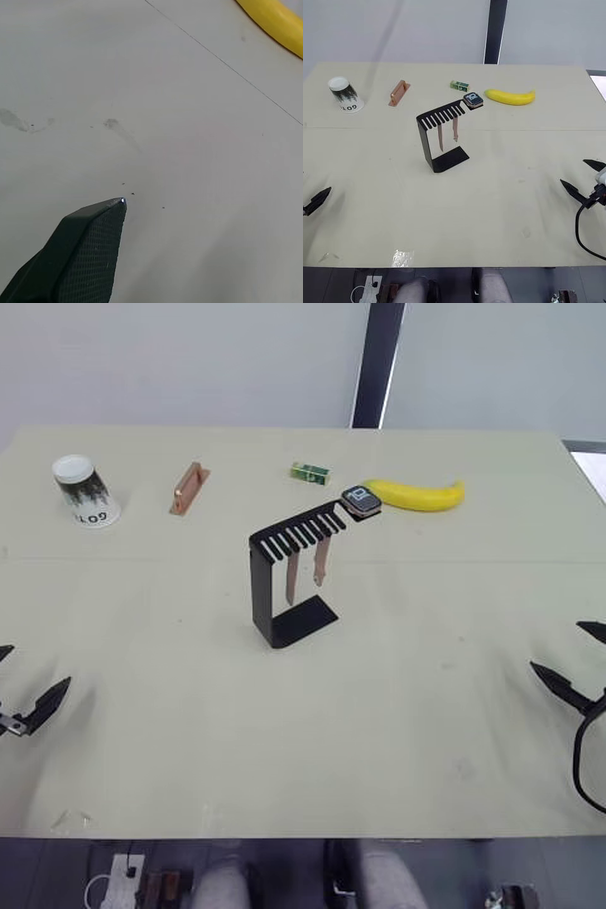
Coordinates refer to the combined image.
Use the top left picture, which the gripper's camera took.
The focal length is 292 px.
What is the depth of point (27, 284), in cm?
5.8
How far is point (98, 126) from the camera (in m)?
0.172
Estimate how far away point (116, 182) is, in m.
0.155
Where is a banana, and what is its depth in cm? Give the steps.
Pixel: (287, 31)
Endpoints: (279, 43), (299, 17)
Span in pixels = sqrt((299 - 279)^2 + (43 - 17)^2) = 33 px
Real span ≈ 3.7 cm
Distance = focal length * real span / span in pixels = 292 * 3.7 / 33 = 32.7 cm
